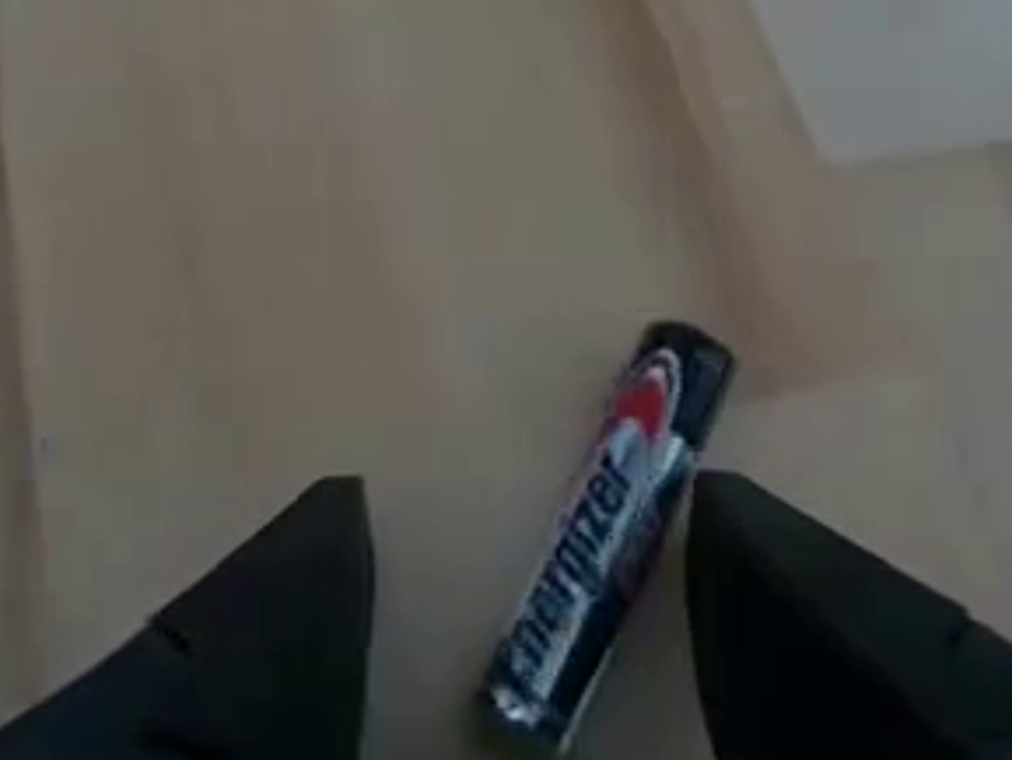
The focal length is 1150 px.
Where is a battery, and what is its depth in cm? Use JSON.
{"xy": [551, 656], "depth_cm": 10.2}
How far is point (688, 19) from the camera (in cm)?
13.8
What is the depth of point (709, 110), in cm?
13.2
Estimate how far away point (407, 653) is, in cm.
10.4
